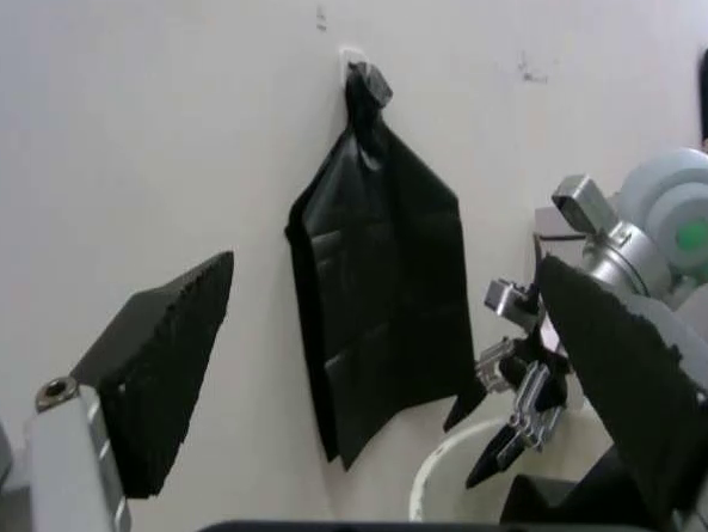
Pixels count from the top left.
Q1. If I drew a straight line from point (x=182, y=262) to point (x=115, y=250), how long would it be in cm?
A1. Between point (x=182, y=262) and point (x=115, y=250), the distance is 6.7 centimetres.

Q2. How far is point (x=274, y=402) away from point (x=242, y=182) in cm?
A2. Point (x=242, y=182) lies at a distance from point (x=274, y=402) of about 21.4 centimetres.

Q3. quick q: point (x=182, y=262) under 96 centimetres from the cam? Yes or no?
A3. yes

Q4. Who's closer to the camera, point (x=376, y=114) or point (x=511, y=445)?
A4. Comparing point (x=376, y=114) with point (x=511, y=445), the nearer to the camera is point (x=511, y=445).

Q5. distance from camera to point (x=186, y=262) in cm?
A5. The camera's distance to point (x=186, y=262) comes out to 44.3 centimetres.

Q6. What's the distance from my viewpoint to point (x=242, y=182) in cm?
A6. The image puts point (x=242, y=182) at a depth of 48.8 centimetres.

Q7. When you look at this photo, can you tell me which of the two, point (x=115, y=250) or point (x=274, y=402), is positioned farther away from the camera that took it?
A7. Comparing point (x=274, y=402) and point (x=115, y=250), the more distant object is point (x=274, y=402).

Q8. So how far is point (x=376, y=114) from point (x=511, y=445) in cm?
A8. The vector from point (x=376, y=114) to point (x=511, y=445) has a length of 37.9 centimetres.

